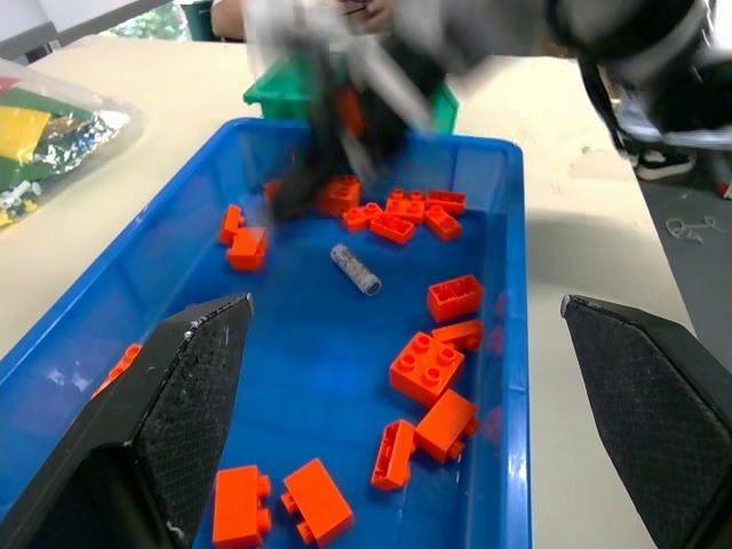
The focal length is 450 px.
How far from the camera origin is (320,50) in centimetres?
20.8

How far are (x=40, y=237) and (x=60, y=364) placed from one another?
216mm

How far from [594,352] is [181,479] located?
7.6cm

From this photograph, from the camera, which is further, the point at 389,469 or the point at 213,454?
the point at 389,469

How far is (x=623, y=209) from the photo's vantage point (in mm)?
385

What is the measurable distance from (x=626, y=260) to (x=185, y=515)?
13.97 inches

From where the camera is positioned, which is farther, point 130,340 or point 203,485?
point 130,340

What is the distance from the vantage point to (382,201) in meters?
0.377

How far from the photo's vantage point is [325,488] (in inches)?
7.81

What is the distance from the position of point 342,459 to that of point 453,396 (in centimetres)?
6.4

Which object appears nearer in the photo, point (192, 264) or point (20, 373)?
point (20, 373)

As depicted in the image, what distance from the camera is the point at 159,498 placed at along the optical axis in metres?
0.061

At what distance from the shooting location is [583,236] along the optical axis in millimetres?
356

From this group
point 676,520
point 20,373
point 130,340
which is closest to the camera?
point 676,520

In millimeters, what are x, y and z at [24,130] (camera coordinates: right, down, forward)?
(-310, -134, 410)

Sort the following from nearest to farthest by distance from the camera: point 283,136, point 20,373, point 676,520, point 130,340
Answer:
point 676,520
point 20,373
point 130,340
point 283,136

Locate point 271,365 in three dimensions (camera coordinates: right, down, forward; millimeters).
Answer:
(-54, 52, 265)

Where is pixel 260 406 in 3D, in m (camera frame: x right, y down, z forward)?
(-0.056, 0.070, 0.245)

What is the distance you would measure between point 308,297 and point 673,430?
25.3 centimetres

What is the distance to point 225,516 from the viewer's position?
0.623 ft

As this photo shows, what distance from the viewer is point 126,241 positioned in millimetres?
261

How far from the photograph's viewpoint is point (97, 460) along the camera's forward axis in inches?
2.15
